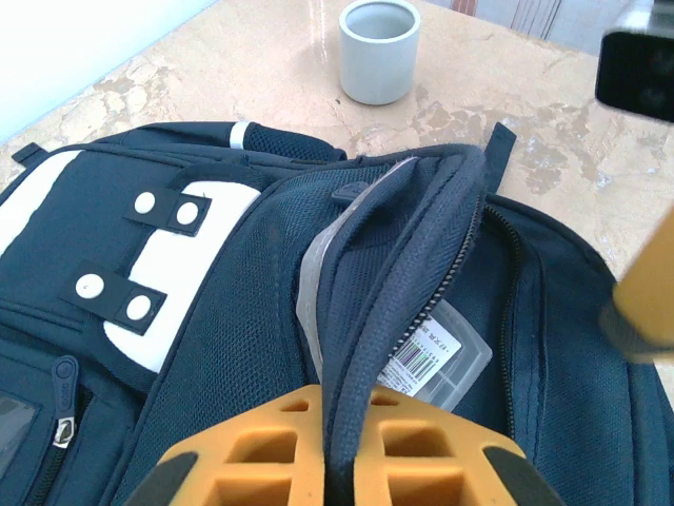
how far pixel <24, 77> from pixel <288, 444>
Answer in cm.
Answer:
54.5 cm
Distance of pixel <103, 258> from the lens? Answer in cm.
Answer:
I'd say 24.7 cm.
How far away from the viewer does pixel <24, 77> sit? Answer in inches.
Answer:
It's about 17.5 in away.
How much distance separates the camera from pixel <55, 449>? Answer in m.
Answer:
The depth is 0.201 m.
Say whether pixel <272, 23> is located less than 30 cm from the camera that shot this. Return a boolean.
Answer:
false
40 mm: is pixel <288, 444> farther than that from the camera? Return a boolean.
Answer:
true
